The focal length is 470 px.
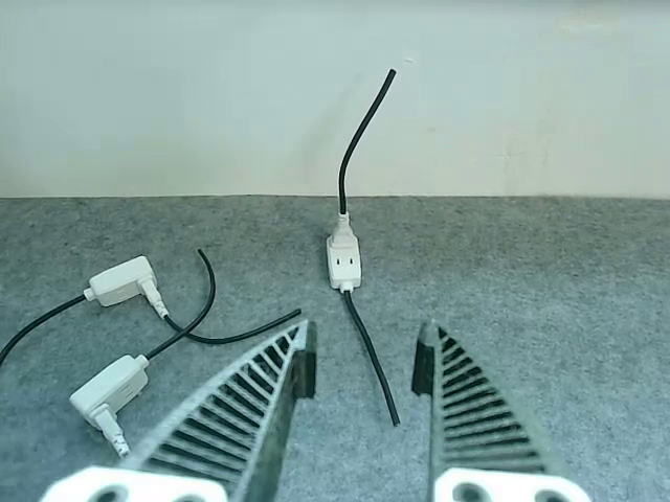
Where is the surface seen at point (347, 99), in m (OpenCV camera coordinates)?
(-0.002, -0.146, 0.454)

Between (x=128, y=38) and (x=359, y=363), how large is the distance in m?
0.345

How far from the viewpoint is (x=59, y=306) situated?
42.5 centimetres

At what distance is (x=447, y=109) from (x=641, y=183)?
271 mm

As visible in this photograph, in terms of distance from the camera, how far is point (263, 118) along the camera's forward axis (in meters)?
0.466

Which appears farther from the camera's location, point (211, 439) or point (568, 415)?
point (568, 415)

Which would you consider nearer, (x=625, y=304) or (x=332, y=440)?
(x=332, y=440)

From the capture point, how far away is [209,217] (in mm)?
516

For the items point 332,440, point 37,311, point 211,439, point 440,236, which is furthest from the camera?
point 440,236

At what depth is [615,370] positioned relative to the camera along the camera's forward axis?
1.353ft

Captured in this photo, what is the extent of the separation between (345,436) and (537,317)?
215 millimetres

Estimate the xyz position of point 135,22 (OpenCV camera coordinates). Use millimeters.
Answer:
(-180, -193, 399)

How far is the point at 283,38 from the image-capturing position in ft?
1.345

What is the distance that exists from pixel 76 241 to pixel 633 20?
1.842 feet

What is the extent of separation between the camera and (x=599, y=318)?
1.471 feet

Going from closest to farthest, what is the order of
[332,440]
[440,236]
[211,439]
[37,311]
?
1. [211,439]
2. [332,440]
3. [37,311]
4. [440,236]

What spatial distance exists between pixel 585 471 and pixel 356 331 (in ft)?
0.681

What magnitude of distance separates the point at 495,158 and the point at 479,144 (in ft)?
0.094

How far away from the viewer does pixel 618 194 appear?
568 millimetres

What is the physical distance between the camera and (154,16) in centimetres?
39.6

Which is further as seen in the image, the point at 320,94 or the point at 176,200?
the point at 176,200

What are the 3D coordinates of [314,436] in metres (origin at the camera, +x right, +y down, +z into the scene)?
(-0.026, 0.140, 0.358)

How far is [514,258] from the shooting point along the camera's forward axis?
0.493 metres
